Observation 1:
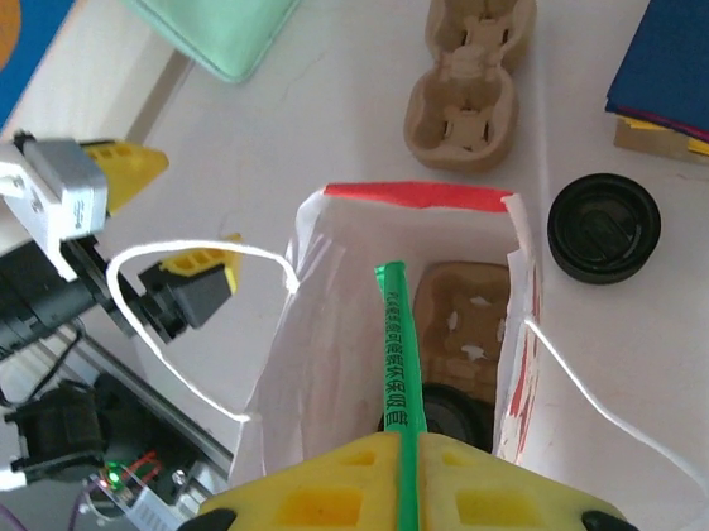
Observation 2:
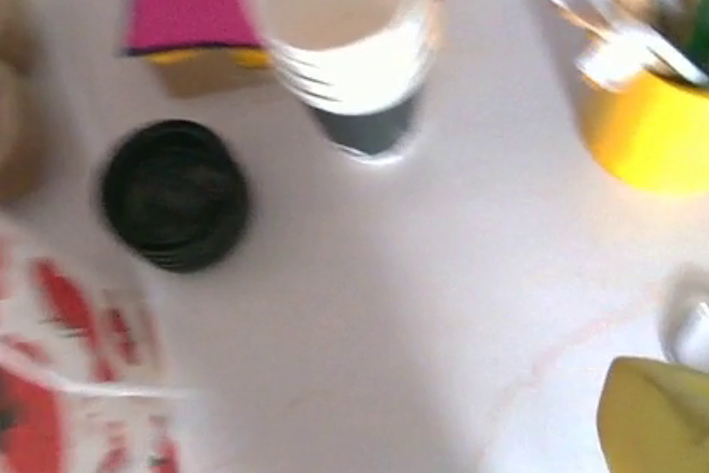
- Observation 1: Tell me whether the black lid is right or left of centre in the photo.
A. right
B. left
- A. right
